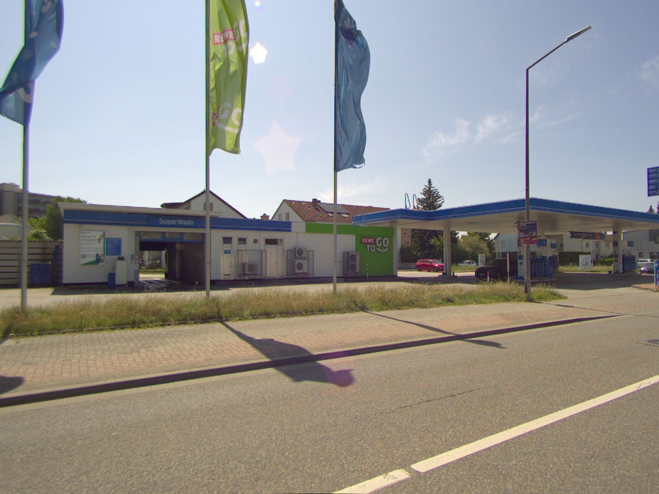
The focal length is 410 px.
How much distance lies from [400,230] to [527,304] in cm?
5786

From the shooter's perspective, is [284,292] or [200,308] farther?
[284,292]

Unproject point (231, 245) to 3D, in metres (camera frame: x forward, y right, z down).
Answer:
(25.63, -6.22, -0.07)

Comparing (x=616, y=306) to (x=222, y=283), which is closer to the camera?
(x=616, y=306)

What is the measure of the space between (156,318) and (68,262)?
15.8 m

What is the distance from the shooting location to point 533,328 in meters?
8.96

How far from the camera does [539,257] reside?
30998mm

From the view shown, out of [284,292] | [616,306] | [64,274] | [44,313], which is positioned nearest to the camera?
[44,313]

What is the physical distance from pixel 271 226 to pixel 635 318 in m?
20.4

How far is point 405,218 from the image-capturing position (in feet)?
106

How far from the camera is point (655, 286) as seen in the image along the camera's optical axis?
69.8ft

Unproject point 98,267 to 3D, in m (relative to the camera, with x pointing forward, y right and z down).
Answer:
(21.72, -12.50, 1.06)

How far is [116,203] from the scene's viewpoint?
70.3 ft

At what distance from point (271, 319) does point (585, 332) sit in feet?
21.9

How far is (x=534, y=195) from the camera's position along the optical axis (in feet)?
82.7

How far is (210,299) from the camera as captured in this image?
980 centimetres

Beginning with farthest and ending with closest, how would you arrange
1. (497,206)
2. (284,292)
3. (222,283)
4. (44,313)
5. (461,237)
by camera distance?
1. (461,237)
2. (497,206)
3. (222,283)
4. (284,292)
5. (44,313)

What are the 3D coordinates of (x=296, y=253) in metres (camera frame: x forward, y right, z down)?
(27.36, -2.26, 0.42)

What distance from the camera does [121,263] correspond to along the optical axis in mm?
21432

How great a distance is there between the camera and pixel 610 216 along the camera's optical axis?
3049 centimetres

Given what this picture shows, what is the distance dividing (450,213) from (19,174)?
2623cm

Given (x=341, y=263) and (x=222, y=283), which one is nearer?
(x=222, y=283)

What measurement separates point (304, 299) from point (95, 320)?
4.90 meters
